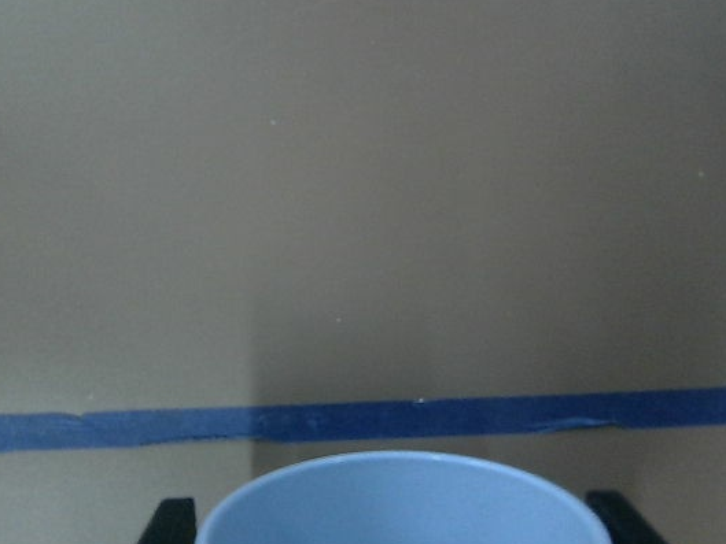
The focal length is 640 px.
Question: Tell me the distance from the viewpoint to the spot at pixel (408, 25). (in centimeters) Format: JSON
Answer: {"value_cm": 16.7}

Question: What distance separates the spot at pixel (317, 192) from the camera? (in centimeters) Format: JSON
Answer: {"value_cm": 16.6}

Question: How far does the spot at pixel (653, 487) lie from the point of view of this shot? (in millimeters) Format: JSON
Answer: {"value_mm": 168}

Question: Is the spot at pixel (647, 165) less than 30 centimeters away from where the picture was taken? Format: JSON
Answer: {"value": true}

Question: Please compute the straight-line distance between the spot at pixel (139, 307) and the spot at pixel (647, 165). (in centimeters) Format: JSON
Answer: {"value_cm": 13.7}

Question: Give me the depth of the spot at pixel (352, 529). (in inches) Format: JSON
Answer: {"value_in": 6.1}

